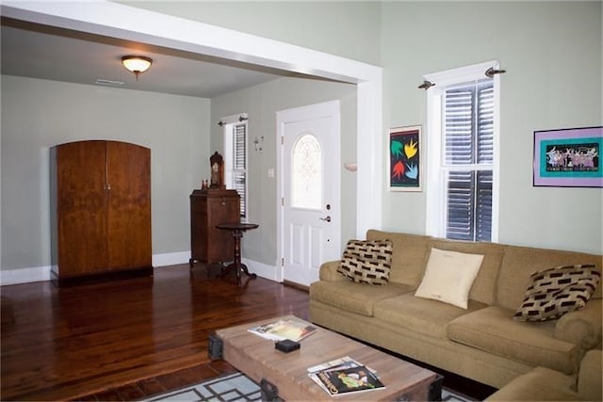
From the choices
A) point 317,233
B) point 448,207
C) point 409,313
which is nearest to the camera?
point 409,313

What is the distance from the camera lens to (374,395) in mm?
2092

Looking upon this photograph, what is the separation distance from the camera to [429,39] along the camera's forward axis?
13.7ft

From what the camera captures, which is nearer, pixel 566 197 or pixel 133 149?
pixel 566 197

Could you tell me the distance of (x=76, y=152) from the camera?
5.76 metres

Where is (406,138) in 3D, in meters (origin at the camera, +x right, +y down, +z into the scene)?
(0.98, -0.58, 4.38)

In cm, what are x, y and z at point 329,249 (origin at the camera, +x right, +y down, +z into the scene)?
(31, 54, 527)

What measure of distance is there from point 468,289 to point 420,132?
5.09 feet

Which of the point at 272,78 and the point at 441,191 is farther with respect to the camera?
the point at 272,78

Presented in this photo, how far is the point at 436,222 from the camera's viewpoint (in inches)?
167

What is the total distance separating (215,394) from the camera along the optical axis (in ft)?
9.43

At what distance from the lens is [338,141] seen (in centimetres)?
511

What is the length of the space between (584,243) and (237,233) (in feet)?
13.1

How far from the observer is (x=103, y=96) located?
21.2ft

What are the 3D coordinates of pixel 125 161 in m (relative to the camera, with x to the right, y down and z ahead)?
(-2.30, -0.52, 6.14)

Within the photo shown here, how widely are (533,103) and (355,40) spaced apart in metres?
1.69

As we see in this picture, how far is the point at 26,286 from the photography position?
18.8ft

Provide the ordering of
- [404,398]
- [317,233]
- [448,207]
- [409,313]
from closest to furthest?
[404,398] < [409,313] < [448,207] < [317,233]

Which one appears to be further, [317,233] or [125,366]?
[317,233]

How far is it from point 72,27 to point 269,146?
3.38 meters

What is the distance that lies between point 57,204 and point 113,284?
1.19 metres

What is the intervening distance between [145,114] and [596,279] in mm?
5970

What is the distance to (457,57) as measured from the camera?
13.0ft
